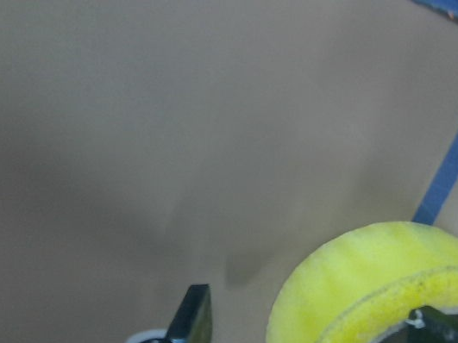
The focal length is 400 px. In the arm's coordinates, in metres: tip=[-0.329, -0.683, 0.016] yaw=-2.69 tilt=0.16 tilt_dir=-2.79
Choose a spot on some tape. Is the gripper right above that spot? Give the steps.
Tape: pixel (349, 296)
Where the gripper would land: (310, 303)
Offset right in the image ≈ 0.007 m
Offset up in the image ≈ 0.014 m
Image right, in the arm's axes = (cos(yaw), sin(yaw)) = (cos(-2.69), sin(-2.69)) = (-0.900, -0.436)
Image up, in the arm's axes = (-sin(yaw), cos(yaw)) = (0.436, -0.900)
Move = offset right · image right + offset up · image up = 0.007 · (-0.900, -0.436) + 0.014 · (0.436, -0.900) = (0.000, -0.016) m
Goal = tip + move = (-0.329, -0.683) + (0.000, -0.016) = (-0.329, -0.699) m
Distance to move = √(0.000² + (-0.016)²) = 0.016 m
Lined up (within 0.02 m)? 0.016 < 0.02, so yes
